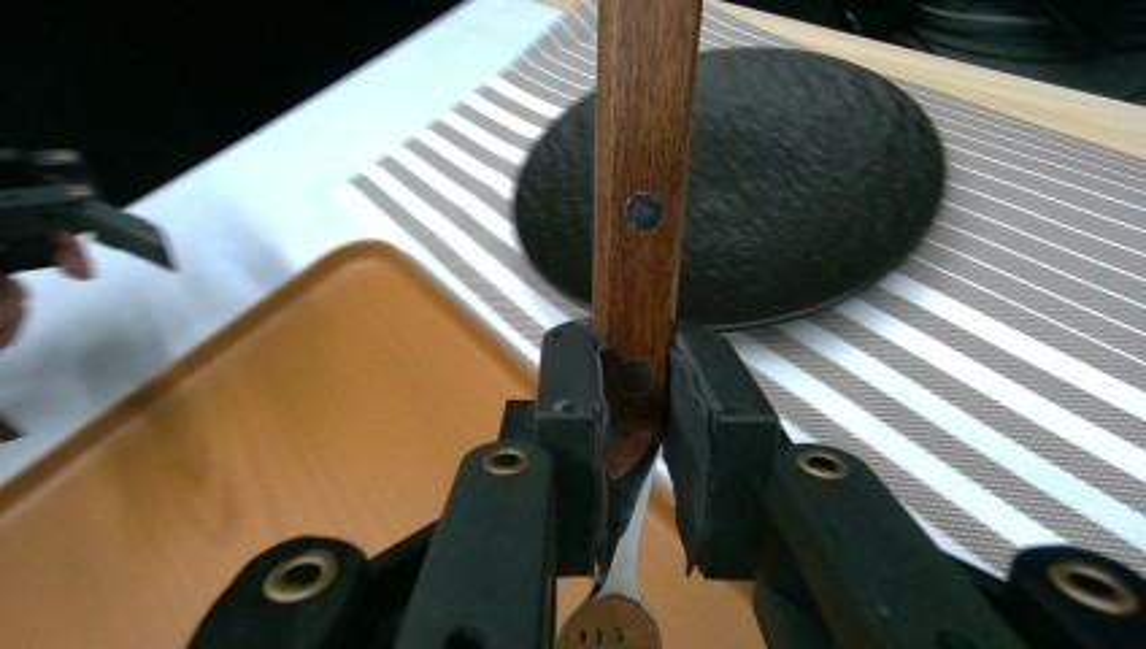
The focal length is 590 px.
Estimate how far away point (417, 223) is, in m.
0.356
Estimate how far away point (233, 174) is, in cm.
44.4
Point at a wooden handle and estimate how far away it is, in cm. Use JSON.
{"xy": [650, 28], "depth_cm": 7.4}
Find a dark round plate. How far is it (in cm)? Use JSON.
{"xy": [817, 150], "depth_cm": 30.3}
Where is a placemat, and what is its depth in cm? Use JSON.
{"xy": [966, 374], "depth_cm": 22.8}
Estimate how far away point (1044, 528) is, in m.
0.192
